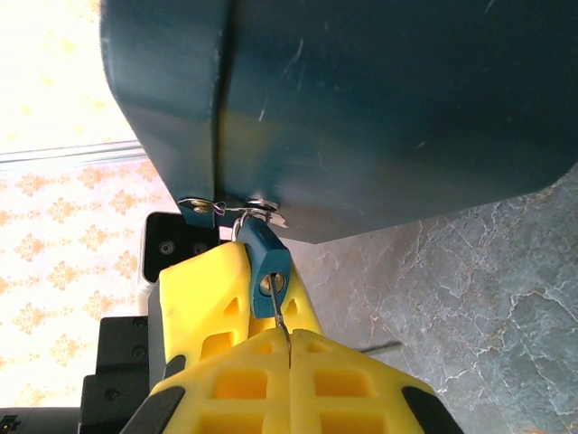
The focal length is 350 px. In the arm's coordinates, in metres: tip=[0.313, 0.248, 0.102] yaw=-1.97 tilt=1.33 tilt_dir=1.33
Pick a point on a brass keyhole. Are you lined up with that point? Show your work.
Brass keyhole: at (272, 285)
Spot straight below the gripper: (559, 287)
Offset right in the image ≈ -0.022 m
Offset up in the image ≈ 0.003 m
Image right, in the arm's axes = (cos(yaw), sin(yaw)) = (cos(-1.97), sin(-1.97)) = (-0.389, -0.921)
Image up, in the arm's axes = (-sin(yaw), cos(yaw)) = (0.921, -0.389)
Move = offset right × image right + offset up × image up = -0.022 × (-0.389, -0.921) + 0.003 × (0.921, -0.389) = (0.011, 0.019) m
New position = tip + move = (0.313, 0.248) + (0.011, 0.019) = (0.324, 0.267) m
Distance to move = √(0.011² + 0.019²) = 0.022 m
Lined up (within 0.02 m)? 0.022 ≥ 0.02, so no
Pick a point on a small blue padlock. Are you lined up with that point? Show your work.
Small blue padlock: at (264, 262)
Spot straight below the gripper: (559, 287)
Offset right in the image ≈ -0.024 m
Offset up in the image ≈ 0.011 m
Image right, in the arm's axes = (cos(yaw), sin(yaw)) = (cos(-1.97), sin(-1.97)) = (-0.389, -0.921)
Image up, in the arm's axes = (-sin(yaw), cos(yaw)) = (0.921, -0.389)
Move = offset right × image right + offset up × image up = -0.024 × (-0.389, -0.921) + 0.011 × (0.921, -0.389) = (0.019, 0.018) m
New position = tip + move = (0.313, 0.248) + (0.019, 0.018) = (0.332, 0.266) m
Distance to move = √(0.019² + 0.018²) = 0.026 m
Lined up (within 0.02 m)? 0.026 ≥ 0.02, so no
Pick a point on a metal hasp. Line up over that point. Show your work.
Metal hasp: at (257, 208)
Spot straight below the gripper: (559, 287)
Offset right in the image ≈ -0.046 m
Offset up in the image ≈ 0.015 m
Image right, in the arm's axes = (cos(yaw), sin(yaw)) = (cos(-1.97), sin(-1.97)) = (-0.389, -0.921)
Image up, in the arm's axes = (-sin(yaw), cos(yaw)) = (0.921, -0.389)
Move = offset right × image right + offset up × image up = -0.046 × (-0.389, -0.921) + 0.015 × (0.921, -0.389) = (0.032, 0.037) m
New position = tip + move = (0.313, 0.248) + (0.032, 0.037) = (0.345, 0.285) m
Distance to move = √(0.032² + 0.037²) = 0.049 m
Already lined up (within 0.02 m)? 0.049 ≥ 0.02, so no
